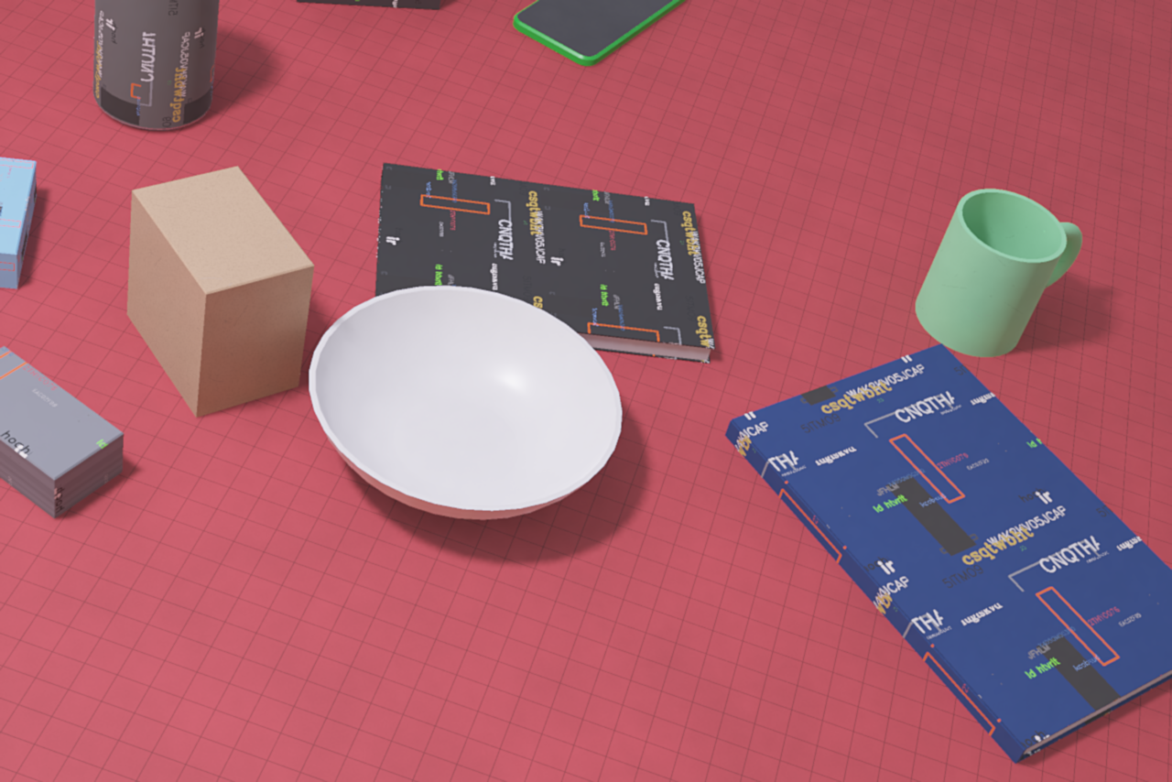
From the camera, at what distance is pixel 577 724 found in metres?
0.883

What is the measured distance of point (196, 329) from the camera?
938mm

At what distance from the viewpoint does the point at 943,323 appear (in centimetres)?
114.3

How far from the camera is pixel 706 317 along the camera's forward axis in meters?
1.101

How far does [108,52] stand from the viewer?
1106 mm

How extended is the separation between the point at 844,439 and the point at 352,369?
285mm

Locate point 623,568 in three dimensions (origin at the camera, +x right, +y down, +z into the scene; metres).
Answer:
(0.020, 0.094, 0.961)

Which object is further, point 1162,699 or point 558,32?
point 558,32

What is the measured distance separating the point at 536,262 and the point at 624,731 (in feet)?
1.089

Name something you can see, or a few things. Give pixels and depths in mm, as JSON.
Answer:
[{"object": "box", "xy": [218, 289], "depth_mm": 918}]

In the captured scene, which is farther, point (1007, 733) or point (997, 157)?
point (997, 157)

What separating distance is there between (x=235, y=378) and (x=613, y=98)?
16.28 inches

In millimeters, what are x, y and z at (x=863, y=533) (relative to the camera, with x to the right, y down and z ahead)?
(152, 78, 997)

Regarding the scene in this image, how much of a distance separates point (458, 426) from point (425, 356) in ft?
0.158

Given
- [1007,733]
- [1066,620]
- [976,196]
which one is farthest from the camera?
[976,196]

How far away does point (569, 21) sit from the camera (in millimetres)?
1314

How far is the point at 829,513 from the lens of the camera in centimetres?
100.3

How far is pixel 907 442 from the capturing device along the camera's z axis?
105.7 cm
